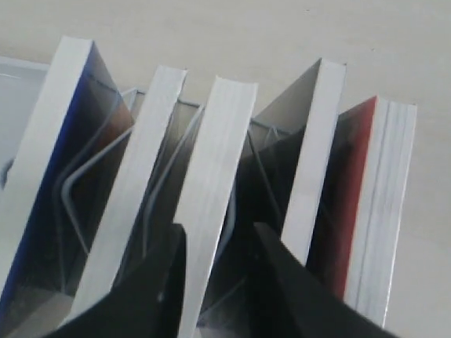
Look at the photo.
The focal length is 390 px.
How far left or right should I steer the arm to line up with the blue book seen at x=41, y=174? No need to be exact.
Answer:
Left by 64 mm
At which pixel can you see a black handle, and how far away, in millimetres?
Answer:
I can't see the black handle here.
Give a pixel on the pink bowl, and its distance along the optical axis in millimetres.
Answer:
I don't see a pink bowl.
